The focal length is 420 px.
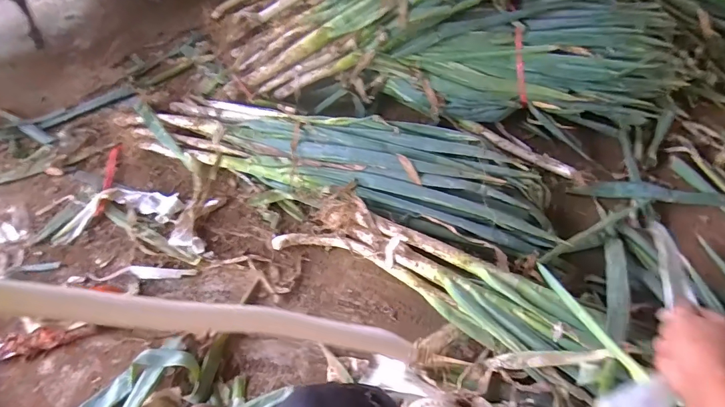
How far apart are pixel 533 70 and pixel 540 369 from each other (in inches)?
25.72

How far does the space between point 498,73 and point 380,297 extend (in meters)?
0.574

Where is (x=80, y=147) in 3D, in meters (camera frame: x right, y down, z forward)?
(-0.679, -0.134, 1.011)

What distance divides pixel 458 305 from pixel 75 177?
2.874ft

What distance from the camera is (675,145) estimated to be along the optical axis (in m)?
1.019

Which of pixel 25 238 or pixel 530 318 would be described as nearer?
pixel 530 318

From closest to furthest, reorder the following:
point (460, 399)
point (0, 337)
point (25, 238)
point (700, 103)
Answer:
point (460, 399) → point (0, 337) → point (25, 238) → point (700, 103)

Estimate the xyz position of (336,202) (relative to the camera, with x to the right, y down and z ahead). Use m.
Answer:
(-0.053, -0.002, 0.843)

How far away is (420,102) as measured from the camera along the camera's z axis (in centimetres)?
101.5

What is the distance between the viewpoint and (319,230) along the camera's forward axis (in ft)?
2.842

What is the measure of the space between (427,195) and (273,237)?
0.319 m

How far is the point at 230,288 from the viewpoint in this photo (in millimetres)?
798

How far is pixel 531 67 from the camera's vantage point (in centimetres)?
95.4

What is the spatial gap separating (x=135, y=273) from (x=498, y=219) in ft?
2.345

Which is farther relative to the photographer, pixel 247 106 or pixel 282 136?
pixel 247 106

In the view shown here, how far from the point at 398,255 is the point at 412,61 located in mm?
497

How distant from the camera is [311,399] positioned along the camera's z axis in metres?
0.309

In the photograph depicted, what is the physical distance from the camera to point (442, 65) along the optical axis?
985 millimetres

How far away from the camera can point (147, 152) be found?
1006 millimetres

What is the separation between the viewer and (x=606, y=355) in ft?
1.980

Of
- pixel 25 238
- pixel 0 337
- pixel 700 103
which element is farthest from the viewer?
pixel 700 103

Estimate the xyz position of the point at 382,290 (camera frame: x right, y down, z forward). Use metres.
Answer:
(0.039, 0.166, 0.798)

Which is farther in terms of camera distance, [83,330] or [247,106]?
[247,106]
